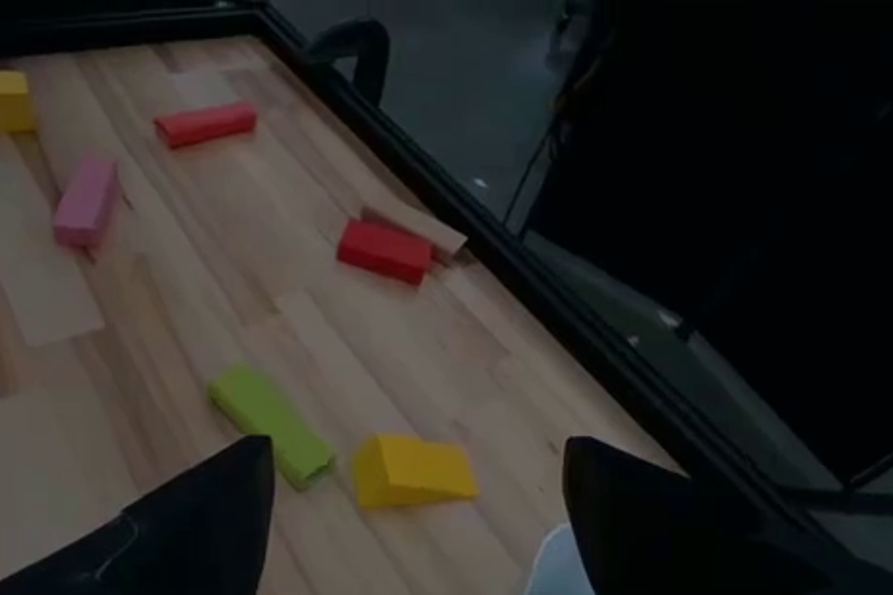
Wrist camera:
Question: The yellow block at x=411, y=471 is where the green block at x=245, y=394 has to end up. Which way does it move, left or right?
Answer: right

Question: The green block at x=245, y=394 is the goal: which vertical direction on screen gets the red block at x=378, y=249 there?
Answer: down

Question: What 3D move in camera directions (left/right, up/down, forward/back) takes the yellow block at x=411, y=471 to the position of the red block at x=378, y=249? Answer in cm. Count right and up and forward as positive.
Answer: -1.4, +12.8, +10.9

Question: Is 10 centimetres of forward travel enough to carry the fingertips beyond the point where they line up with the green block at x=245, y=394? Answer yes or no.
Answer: no

